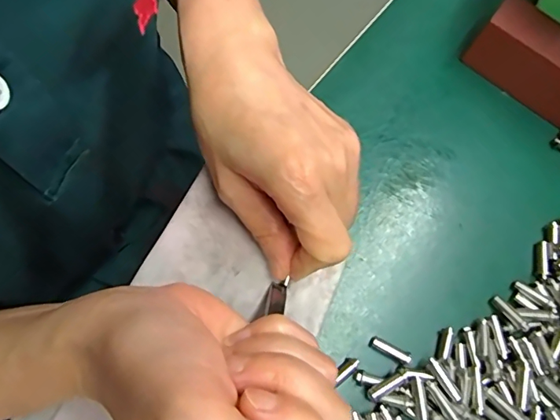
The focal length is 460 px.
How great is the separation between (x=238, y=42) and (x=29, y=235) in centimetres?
12.2

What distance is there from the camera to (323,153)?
192mm

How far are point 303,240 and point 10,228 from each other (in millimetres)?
112

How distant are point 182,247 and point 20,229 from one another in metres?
0.074

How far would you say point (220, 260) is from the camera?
0.232 meters

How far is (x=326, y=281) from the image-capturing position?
0.763 feet

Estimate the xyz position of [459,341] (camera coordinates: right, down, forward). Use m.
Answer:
(0.090, 0.066, 0.230)

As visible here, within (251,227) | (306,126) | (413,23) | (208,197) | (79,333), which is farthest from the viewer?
(413,23)

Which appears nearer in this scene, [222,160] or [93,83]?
[93,83]

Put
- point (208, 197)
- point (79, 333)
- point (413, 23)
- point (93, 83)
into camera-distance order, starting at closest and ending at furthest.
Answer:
point (79, 333)
point (93, 83)
point (208, 197)
point (413, 23)

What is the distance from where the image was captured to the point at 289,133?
0.631 ft

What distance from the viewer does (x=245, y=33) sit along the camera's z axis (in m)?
0.217

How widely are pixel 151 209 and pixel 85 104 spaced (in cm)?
17.5

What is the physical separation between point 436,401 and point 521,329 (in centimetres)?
5.8

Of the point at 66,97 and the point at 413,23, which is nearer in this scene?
the point at 66,97

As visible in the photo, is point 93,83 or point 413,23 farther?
point 413,23

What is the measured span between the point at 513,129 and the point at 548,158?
0.087ft

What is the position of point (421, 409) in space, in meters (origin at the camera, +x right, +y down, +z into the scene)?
(0.065, 0.091, 0.210)

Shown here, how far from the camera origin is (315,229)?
0.621ft

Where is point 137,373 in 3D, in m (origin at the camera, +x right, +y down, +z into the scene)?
(-0.041, 0.046, 0.132)

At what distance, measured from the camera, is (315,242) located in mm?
192

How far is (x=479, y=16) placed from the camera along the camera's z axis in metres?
0.292

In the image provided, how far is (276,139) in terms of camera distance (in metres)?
0.190
